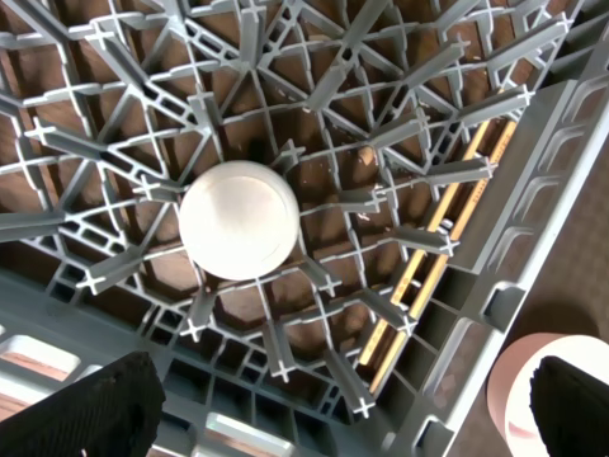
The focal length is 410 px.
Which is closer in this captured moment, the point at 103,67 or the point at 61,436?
the point at 61,436

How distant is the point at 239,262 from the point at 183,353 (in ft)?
0.43

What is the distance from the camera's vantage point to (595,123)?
0.24 meters

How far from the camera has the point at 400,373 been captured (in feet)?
1.02

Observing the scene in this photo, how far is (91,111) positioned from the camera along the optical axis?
11.40 inches

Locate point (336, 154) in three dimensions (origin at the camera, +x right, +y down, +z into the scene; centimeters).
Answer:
(2.5, -5.7, 31.5)

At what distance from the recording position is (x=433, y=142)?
0.32 metres

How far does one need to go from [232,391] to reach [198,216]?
161mm

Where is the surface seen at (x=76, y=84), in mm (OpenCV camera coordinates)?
(-146, -93, 280)

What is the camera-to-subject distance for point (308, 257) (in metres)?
0.32

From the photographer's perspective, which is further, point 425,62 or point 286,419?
point 286,419

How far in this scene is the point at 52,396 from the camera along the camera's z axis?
0.243 feet

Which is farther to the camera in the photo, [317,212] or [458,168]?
[317,212]

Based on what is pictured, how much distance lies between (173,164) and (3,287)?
125 millimetres

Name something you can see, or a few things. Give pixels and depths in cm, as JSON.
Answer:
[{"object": "dish rack", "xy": [533, 152], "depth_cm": 28.7}, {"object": "chopsticks", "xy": [468, 208], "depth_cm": 31.4}, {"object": "white cup", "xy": [239, 220], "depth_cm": 20.1}]

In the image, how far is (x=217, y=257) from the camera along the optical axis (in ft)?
0.66

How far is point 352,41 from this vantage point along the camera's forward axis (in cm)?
29.0

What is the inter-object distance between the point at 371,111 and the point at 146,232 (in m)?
0.18
